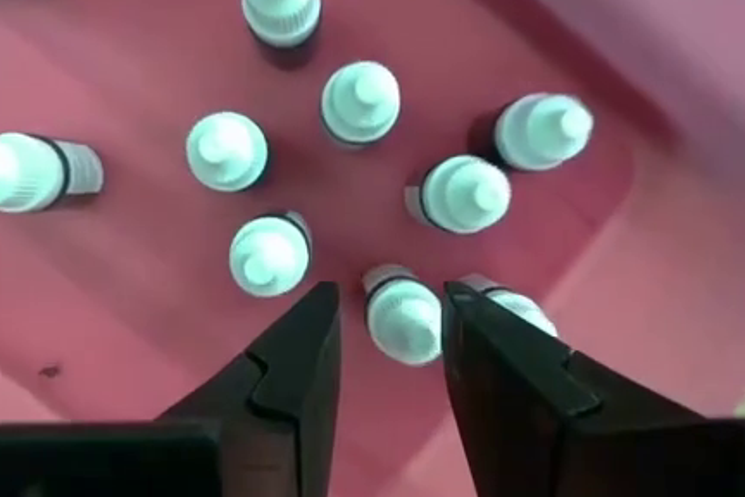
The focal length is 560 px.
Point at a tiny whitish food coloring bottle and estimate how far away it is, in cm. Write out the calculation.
Position in the image: (269, 249)
Endpoints: (230, 254), (311, 254)
Size in the image = 311 − 230 = 81 px
Real size ≈ 1.7 cm
Distance from the camera = focal length × real size ÷ size in the image = 560 × 1.7 ÷ 81 = 11.8 cm
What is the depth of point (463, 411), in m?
0.09
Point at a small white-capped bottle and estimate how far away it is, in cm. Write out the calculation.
Position in the image: (12, 171)
Endpoints: (21, 133), (21, 211)
Size in the image = 211 − 133 = 78 px
Real size ≈ 1.7 cm
Distance from the camera = focal length × real size ÷ size in the image = 560 × 1.7 ÷ 78 = 12.2 cm
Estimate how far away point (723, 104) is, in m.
0.12
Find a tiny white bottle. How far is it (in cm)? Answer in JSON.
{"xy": [361, 99], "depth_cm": 11.2}
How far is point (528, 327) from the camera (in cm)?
8.3
